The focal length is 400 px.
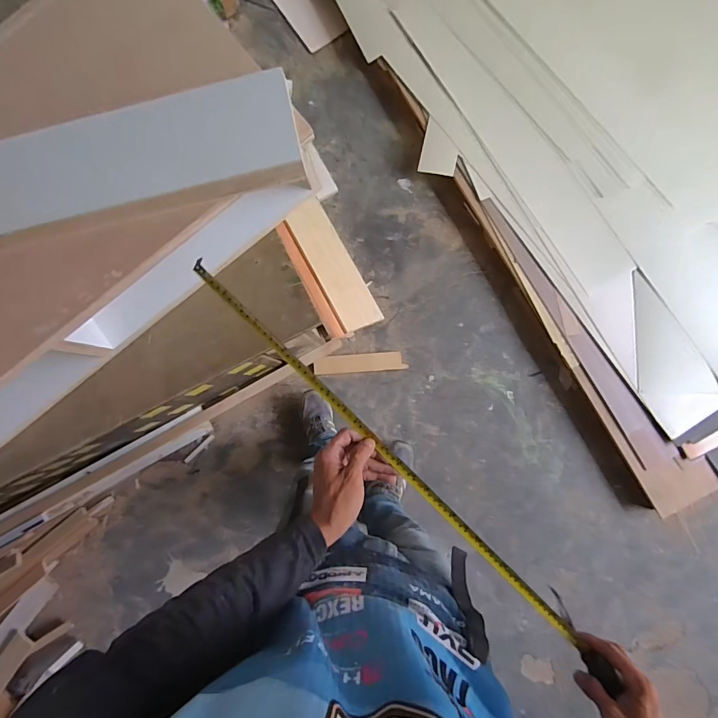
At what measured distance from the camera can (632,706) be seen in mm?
471

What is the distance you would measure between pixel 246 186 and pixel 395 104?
1227 millimetres

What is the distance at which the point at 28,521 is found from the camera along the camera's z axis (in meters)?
1.269

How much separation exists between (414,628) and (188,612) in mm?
228

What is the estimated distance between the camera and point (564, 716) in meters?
1.194

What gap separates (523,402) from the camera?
1.329 m

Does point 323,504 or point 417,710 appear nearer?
point 417,710

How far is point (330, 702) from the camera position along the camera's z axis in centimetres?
28.4

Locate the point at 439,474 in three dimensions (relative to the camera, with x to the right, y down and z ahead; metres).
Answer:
(0.262, 0.376, 1.296)

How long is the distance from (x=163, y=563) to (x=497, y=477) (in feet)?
3.785

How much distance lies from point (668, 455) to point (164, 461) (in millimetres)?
1600

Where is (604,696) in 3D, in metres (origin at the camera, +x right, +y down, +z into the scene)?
(0.303, 0.417, 0.490)

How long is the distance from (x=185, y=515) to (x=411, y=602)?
1.145 meters

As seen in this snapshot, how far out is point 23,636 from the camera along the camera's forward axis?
1287mm

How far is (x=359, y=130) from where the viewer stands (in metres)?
1.450

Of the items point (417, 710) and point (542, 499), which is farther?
point (542, 499)

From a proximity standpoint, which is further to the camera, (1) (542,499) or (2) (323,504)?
(1) (542,499)

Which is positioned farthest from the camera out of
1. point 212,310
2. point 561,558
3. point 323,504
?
point 561,558

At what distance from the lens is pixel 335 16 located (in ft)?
4.755

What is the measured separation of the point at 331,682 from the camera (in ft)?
1.017

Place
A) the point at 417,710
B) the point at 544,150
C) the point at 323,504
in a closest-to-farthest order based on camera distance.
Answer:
the point at 417,710, the point at 323,504, the point at 544,150

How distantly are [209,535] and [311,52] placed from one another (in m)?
1.760

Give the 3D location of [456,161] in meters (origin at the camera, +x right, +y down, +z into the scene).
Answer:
(0.324, -0.656, 1.339)
